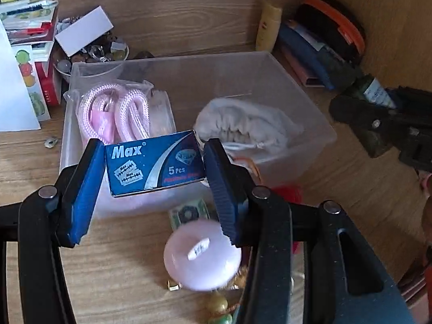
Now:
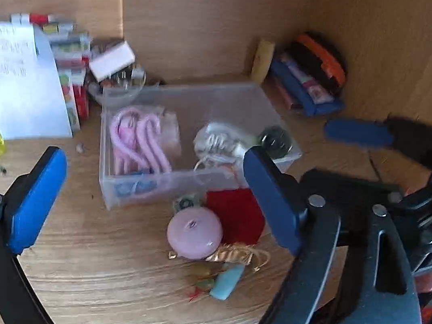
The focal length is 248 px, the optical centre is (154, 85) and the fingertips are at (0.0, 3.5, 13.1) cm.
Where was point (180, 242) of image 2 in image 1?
[182, 268]
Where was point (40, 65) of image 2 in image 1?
out of view
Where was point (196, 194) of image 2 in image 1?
[201, 201]
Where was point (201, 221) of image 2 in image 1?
[209, 239]
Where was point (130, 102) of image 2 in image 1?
[109, 80]
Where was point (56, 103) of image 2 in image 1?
[15, 87]
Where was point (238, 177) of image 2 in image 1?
[260, 172]
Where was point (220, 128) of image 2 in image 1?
[229, 105]
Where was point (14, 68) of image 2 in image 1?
out of view
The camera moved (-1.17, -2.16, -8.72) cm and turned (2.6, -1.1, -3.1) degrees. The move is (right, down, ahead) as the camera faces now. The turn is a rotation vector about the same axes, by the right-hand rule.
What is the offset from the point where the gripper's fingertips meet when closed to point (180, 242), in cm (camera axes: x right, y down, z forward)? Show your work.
Match in image 1: (182, 268)
Lens distortion: too large to triangulate
Depth by eye ≈ 21.4 cm
Right of the camera ≈ 2.6 cm
Down from the camera ≈ 16.0 cm
From the fingertips = (right, down, depth) - fingertips = (2.6, 16.0, 21.4) - (0.0, 3.5, 13.1) = (2.6, 12.5, 8.3) cm
Between the fingers? no
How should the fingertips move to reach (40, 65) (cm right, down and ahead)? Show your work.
Match in image 1: out of view, so can't triangulate
Depth by eye ≈ 29.4 cm
Right of the camera ≈ -14.8 cm
Down from the camera ≈ -2.5 cm
From the fingertips = (right, down, depth) - fingertips = (-14.8, -2.5, 29.4) - (0.0, 3.5, 13.1) = (-14.8, -6.0, 16.3) cm
Between the fingers? no
